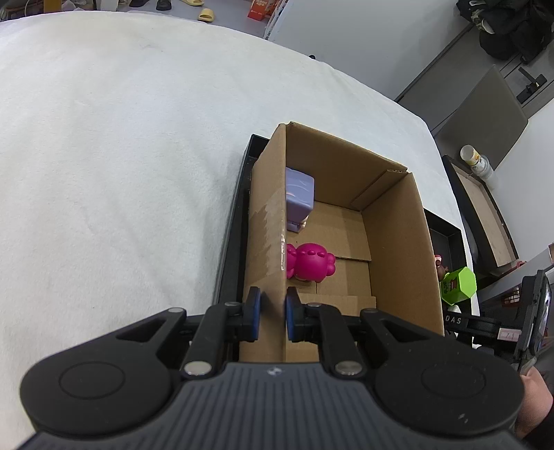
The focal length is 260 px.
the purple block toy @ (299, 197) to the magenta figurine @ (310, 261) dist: 5.8 cm
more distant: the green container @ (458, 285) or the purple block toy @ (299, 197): the green container
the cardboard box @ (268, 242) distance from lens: 16.8 cm
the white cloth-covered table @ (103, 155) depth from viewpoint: 22.8 cm
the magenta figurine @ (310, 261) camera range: 22.2 cm
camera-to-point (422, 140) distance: 55.1 cm
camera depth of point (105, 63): 27.9 cm
